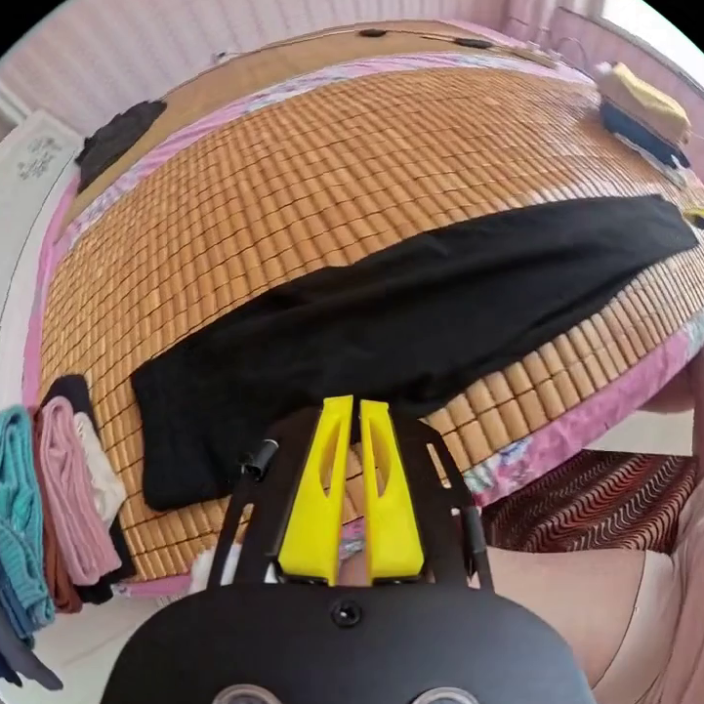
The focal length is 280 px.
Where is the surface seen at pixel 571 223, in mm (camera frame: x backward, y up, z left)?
(-315, 209, -324)

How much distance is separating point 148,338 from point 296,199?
1.001ft

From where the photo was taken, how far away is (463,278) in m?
0.302

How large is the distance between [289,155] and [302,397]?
442 mm

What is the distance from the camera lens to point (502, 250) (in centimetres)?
31.1

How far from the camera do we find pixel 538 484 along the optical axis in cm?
51.0

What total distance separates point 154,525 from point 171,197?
2.014 feet

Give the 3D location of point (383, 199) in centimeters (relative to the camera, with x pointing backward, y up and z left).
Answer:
(-36.9, 22.1, -4.3)

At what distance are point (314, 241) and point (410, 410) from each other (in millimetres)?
249

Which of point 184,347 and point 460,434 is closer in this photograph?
point 460,434

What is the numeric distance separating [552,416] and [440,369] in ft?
0.455

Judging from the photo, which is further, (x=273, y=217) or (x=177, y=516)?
(x=273, y=217)

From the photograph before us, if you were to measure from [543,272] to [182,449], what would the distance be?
0.497 m

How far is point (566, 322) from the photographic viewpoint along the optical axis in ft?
0.893

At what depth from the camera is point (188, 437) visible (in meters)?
0.286

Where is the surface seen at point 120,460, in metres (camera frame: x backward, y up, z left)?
(-0.308, -0.148, 0.357)

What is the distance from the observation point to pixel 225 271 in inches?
14.45

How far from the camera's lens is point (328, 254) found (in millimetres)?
344

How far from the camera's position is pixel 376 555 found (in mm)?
55

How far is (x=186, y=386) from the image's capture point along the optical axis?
30.7 cm

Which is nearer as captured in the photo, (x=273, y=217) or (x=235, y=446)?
(x=235, y=446)
